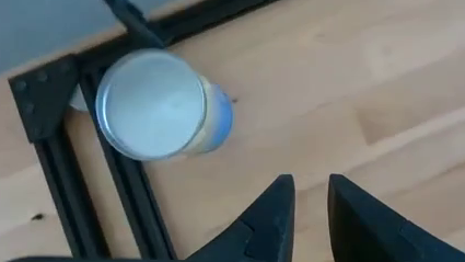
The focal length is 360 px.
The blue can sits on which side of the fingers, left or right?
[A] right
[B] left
B

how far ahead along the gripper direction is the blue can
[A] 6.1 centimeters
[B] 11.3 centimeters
B

